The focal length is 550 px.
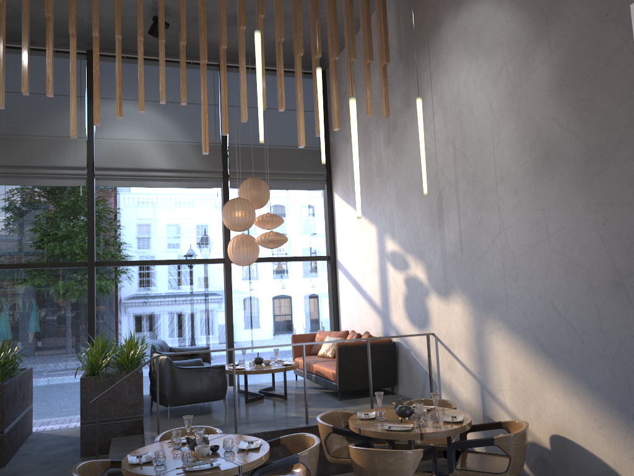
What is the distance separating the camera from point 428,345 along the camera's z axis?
21.0 feet

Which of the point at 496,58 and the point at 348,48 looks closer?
the point at 496,58

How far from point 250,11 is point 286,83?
79.8 inches

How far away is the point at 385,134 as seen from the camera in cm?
761

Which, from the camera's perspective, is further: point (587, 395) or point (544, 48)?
point (544, 48)

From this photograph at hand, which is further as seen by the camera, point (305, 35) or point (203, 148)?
point (305, 35)

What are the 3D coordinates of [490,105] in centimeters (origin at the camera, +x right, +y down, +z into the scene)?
(170, -130, 538)

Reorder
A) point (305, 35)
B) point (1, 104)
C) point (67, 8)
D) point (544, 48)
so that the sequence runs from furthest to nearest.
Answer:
point (305, 35), point (67, 8), point (1, 104), point (544, 48)

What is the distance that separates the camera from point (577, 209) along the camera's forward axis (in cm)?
434

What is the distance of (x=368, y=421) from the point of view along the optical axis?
4.91 meters

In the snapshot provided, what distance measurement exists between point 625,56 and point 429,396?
166 inches

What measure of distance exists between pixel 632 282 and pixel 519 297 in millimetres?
1213

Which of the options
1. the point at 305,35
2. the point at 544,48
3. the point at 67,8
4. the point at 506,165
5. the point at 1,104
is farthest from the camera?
the point at 305,35

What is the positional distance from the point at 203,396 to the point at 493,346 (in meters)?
3.38

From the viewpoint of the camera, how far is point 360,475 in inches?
162

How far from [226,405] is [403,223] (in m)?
3.29

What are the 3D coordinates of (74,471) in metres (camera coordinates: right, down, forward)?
(-1.70, 1.63, 3.84)

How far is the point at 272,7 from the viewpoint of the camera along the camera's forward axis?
7.63 metres

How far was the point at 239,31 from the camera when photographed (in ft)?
21.4

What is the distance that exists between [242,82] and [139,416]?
414 cm

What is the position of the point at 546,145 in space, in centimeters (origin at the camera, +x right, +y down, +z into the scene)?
(195, -79, 466)

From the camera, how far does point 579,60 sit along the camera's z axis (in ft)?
14.1

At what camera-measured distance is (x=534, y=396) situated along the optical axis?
4.84 m
